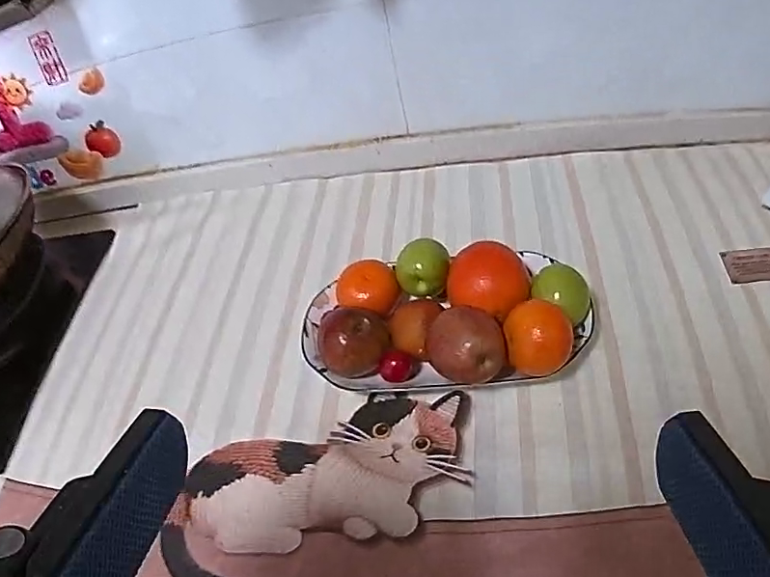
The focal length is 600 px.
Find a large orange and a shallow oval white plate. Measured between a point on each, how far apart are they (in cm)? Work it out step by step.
Large orange: at (488, 278), depth ~ 52.2 cm
Shallow oval white plate: at (580, 343), depth ~ 51.6 cm
Gap in the image plane ~ 10.2 cm
Depth gap = 52.2 - 51.6 = 0.6 cm
Straight-line distance = sqrt(gap in the image plane**2 + depth gap**2) = sqrt(10.2**2 + 0.6**2) = 10.2 cm
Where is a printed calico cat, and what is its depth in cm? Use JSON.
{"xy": [326, 477], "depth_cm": 48.1}
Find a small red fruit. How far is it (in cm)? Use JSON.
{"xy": [395, 365], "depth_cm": 51.9}
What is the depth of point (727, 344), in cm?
51.1
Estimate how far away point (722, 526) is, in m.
0.09
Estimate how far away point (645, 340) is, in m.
0.53
